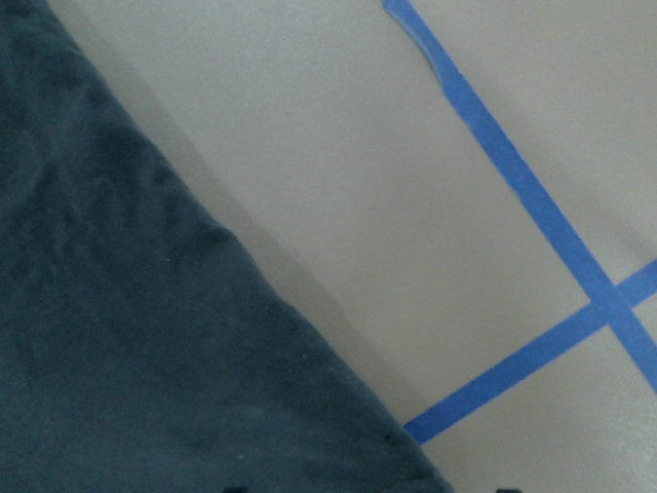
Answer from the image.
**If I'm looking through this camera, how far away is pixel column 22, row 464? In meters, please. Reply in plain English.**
In camera coordinates, pixel column 22, row 464 has a depth of 0.187m.

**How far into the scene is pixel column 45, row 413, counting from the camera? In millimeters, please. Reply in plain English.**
Seen from the camera, pixel column 45, row 413 lies at a depth of 188mm.

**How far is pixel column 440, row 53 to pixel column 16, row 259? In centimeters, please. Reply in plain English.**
Straight-line distance, pixel column 440, row 53 to pixel column 16, row 259: 18.7cm.

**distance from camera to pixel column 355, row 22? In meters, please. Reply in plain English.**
The camera is separated from pixel column 355, row 22 by 0.187m.

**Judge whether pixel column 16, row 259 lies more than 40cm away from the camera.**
no

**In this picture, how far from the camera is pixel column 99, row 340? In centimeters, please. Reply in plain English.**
The z-distance from the camera to pixel column 99, row 340 is 18.8cm.

